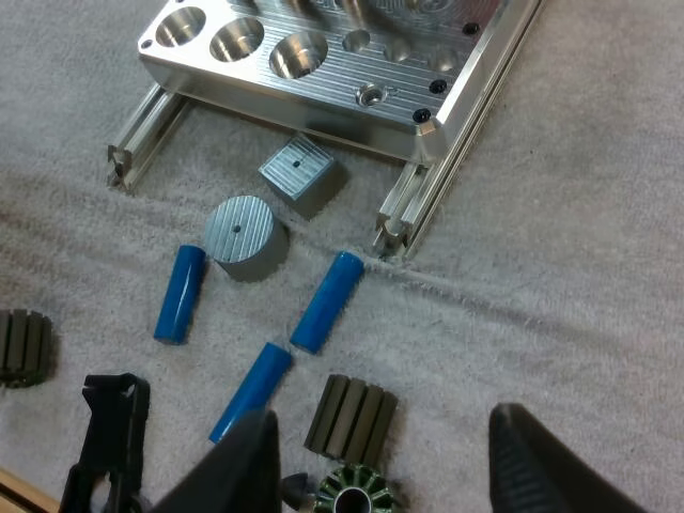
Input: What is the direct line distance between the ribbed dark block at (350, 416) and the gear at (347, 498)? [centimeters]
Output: 3.9 cm.
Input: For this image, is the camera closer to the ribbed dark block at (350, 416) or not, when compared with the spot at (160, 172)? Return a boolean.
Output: True
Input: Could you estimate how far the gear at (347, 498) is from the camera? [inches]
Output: 12.3 in.
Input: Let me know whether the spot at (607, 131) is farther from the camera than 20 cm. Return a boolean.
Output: True
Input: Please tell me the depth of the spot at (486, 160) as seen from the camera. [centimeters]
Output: 42.0 cm.
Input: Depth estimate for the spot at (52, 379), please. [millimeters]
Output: 433 mm.
